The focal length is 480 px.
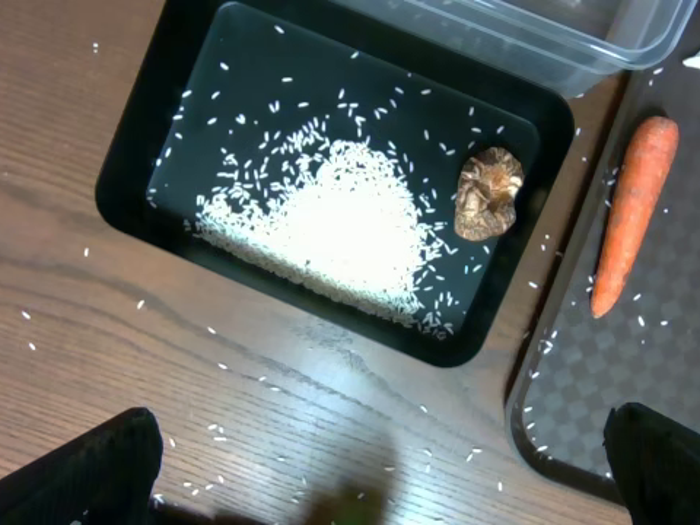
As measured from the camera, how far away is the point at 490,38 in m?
0.263

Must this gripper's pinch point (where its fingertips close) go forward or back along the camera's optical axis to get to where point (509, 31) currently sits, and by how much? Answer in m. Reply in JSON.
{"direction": "forward", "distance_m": 0.152}

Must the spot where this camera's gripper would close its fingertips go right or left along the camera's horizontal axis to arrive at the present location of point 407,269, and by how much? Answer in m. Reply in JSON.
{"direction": "right", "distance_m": 0.035}

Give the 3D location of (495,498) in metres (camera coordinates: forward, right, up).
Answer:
(0.334, 0.105, -0.170)

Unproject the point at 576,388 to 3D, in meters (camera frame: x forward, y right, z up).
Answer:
(0.322, 0.160, -0.089)

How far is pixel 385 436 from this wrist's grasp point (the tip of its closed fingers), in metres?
0.265

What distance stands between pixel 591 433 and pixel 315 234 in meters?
0.242

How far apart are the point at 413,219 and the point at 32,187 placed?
0.933 feet

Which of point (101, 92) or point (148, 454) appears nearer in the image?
point (148, 454)

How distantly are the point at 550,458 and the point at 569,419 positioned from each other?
3.2 centimetres

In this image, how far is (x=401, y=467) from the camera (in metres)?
0.342

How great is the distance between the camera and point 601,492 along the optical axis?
0.321m

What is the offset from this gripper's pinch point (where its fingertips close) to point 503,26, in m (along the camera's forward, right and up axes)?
(0.149, 0.075, 0.158)

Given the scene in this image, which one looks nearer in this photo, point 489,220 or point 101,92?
point 489,220

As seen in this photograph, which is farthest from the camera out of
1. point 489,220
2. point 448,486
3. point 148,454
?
point 448,486

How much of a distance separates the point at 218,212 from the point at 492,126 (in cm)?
20.4

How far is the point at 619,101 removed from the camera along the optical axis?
0.313m

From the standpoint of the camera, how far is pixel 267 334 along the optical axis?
35.0 centimetres

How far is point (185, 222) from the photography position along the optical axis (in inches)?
13.90

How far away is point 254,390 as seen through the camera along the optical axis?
353mm

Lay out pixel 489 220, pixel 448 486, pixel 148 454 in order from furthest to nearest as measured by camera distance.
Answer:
pixel 448 486, pixel 489 220, pixel 148 454

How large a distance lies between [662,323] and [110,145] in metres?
0.416

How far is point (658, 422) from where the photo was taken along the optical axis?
0.078 meters

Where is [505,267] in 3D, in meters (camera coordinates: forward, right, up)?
(0.317, 0.106, -0.003)

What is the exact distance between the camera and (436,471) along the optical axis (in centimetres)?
33.8

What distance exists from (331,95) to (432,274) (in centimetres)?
14.5

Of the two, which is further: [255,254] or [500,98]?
[255,254]
